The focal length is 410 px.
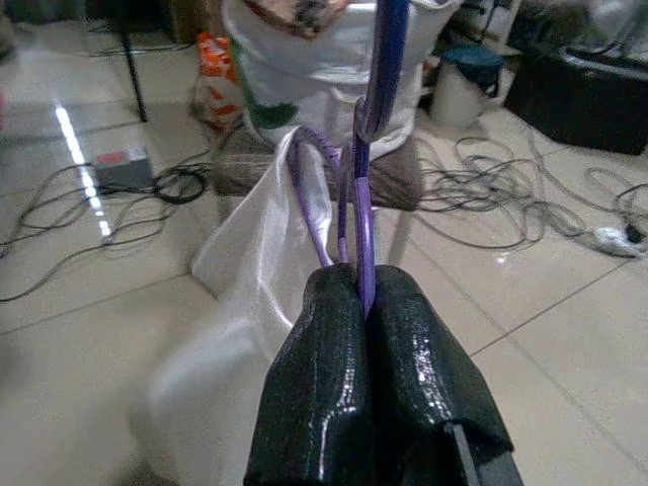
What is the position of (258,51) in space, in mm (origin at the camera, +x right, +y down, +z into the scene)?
(-101, -286, 611)

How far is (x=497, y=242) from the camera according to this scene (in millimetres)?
1194

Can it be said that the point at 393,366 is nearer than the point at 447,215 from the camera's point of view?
Yes

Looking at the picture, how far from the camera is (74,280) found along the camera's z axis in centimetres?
95.0

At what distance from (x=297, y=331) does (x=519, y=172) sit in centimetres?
157.3

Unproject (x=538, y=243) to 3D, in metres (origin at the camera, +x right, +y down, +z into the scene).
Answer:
(0.626, 0.002, 1.209)

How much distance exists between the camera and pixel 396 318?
70 mm

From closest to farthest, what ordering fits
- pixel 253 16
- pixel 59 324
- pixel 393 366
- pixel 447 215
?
pixel 393 366 → pixel 253 16 → pixel 59 324 → pixel 447 215

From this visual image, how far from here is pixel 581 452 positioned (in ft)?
2.660

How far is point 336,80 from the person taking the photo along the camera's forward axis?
63.3 centimetres

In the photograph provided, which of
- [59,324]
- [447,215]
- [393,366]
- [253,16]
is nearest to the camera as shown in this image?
[393,366]

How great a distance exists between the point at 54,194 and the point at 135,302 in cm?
47.0

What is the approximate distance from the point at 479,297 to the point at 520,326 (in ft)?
0.383

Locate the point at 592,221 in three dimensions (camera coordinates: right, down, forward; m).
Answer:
(0.856, -0.070, 1.311)

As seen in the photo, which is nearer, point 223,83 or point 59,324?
point 59,324

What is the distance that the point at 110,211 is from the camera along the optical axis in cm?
111.9

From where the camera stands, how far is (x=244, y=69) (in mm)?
654

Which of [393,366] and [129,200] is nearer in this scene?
[393,366]

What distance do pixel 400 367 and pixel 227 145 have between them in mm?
750

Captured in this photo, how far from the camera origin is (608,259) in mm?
1193

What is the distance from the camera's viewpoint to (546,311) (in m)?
1.037

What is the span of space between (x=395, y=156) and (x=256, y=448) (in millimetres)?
749

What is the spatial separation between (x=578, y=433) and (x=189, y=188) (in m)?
1.136
